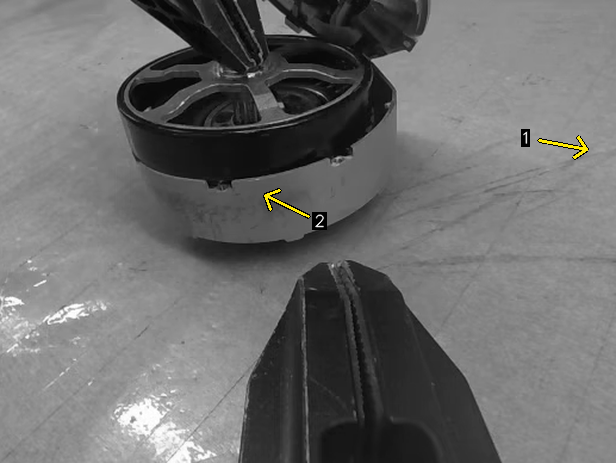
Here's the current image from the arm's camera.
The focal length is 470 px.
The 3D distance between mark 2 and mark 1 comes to 12 cm.
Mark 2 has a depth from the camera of 14 cm.
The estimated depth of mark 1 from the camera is 18 cm.
